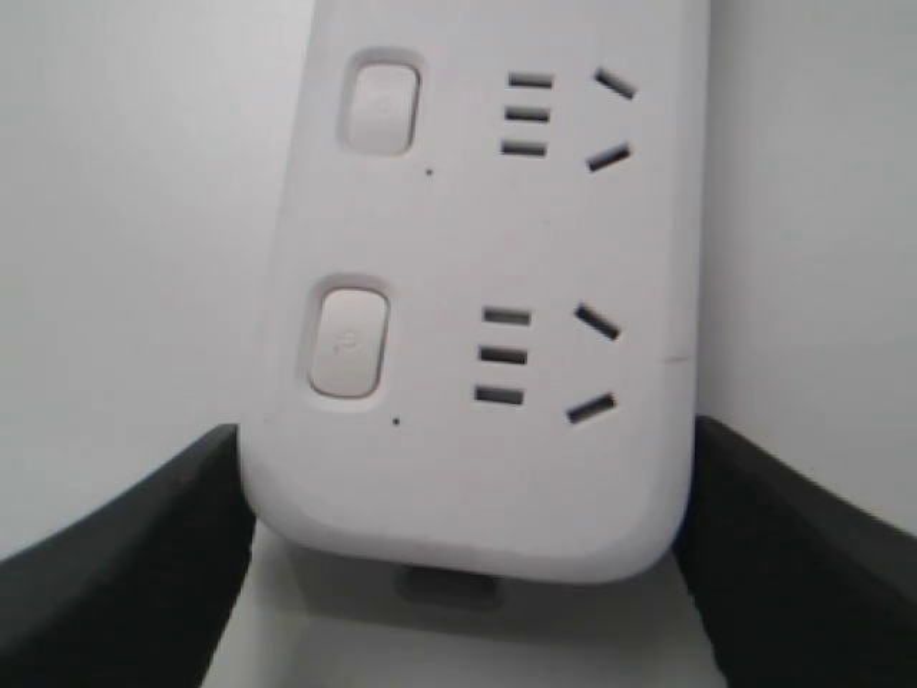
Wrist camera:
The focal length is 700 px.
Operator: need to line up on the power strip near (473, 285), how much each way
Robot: Move the gripper 0.1cm to the right and 3.6cm up.
